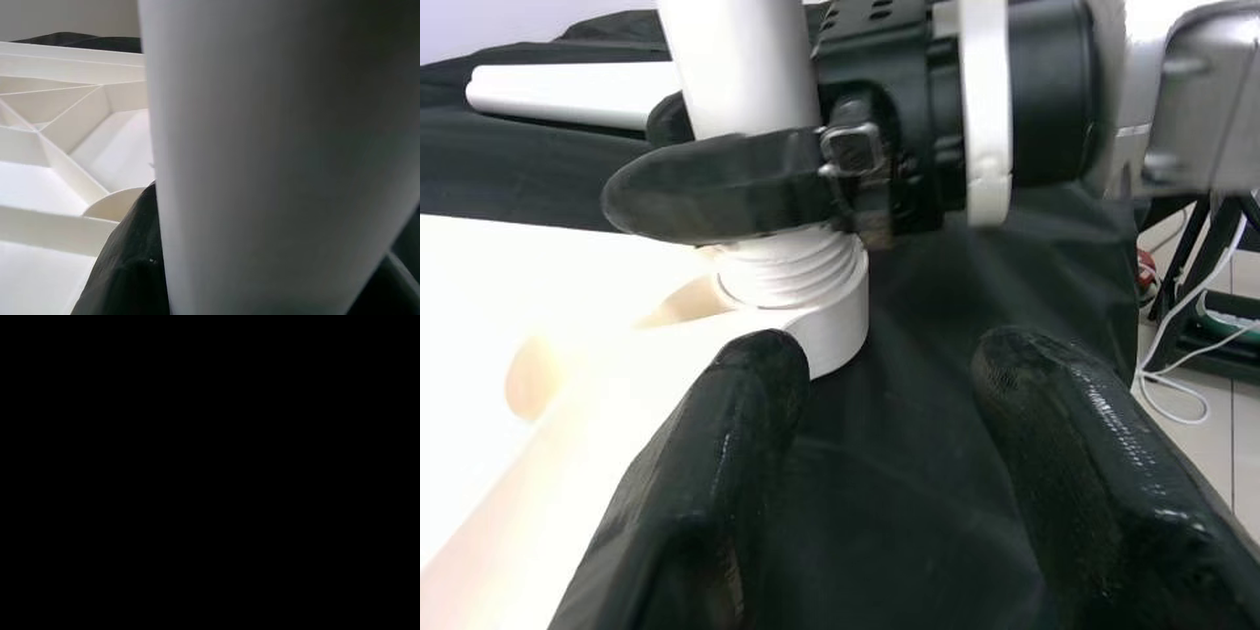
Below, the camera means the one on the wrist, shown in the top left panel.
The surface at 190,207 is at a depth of 0.059 m.
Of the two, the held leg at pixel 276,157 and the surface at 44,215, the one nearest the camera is the held leg at pixel 276,157.
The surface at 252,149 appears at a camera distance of 0.048 m.
